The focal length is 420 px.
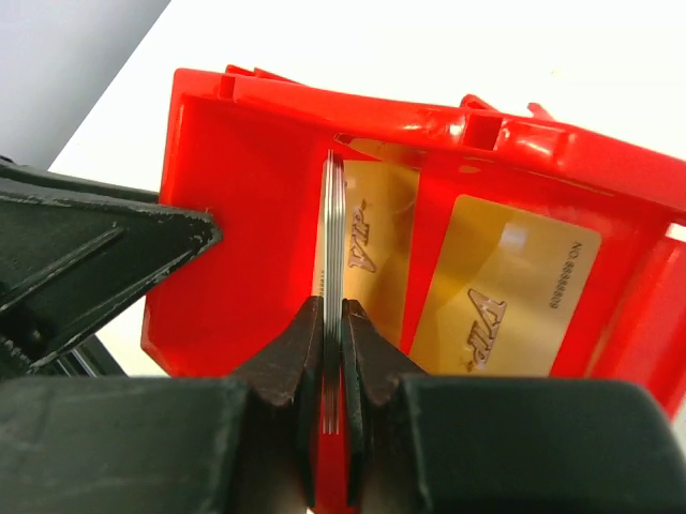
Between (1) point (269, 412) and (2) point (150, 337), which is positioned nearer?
(1) point (269, 412)

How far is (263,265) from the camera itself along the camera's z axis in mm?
200

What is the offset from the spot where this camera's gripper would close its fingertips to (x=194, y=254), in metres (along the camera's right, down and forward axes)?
(-0.055, -0.019, 0.019)

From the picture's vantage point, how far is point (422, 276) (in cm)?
19.0

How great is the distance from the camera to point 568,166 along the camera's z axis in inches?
3.44

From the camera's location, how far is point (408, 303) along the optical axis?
19.4 cm

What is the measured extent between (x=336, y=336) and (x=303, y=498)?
4.8cm

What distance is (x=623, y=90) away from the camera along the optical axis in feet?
1.043

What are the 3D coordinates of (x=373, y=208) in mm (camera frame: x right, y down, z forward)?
(15, -22, 200)

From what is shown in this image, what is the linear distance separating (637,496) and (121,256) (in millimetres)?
166

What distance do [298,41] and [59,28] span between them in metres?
0.316

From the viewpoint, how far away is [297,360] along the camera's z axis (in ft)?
0.291

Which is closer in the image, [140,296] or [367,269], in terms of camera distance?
[140,296]

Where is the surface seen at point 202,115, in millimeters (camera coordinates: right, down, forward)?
(-54, -55, 163)

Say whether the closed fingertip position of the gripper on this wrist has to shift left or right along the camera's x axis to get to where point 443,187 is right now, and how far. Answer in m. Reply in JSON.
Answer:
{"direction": "right", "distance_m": 0.047}

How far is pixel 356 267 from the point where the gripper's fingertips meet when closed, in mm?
58

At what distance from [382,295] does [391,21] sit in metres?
0.329

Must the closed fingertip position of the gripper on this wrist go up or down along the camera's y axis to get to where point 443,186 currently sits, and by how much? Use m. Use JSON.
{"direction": "up", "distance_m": 0.048}

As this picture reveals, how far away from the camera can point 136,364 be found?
412 mm

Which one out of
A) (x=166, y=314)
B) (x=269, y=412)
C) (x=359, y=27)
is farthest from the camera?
(x=359, y=27)

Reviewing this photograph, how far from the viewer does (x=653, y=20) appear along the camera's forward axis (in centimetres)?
32.4

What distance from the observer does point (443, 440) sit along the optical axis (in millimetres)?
31

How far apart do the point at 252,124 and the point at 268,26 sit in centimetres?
36.4

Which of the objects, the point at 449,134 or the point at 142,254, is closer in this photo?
the point at 449,134

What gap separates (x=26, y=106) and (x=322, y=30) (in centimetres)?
39.6

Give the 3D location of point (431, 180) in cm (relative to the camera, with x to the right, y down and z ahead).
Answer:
(3.9, -3.2, 18.3)

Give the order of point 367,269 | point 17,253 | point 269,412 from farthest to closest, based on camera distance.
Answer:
point 367,269 > point 17,253 > point 269,412
